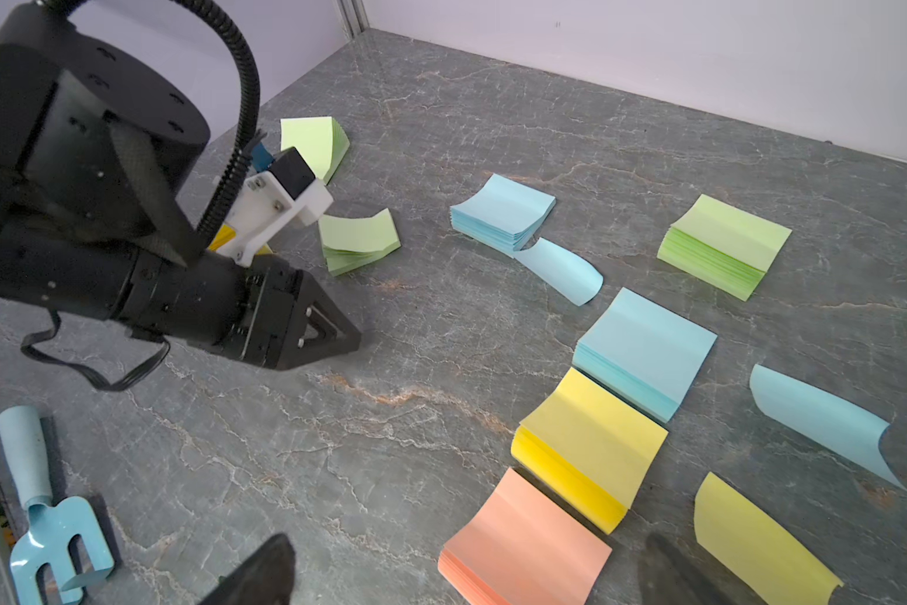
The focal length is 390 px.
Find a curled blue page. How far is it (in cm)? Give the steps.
Position in the image: (810, 410)
Endpoints: (820, 444), (845, 400)
Size in pixels = √((845 − 820)² + (444 − 400)²) = 51 px
Physical size ≈ 3.3 cm
Depth = focal length × physical size / size in pixels = 390 × 3.3 / 51 = 25.2 cm
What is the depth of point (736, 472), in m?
0.26
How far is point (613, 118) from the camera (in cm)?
45.7
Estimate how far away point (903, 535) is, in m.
0.23
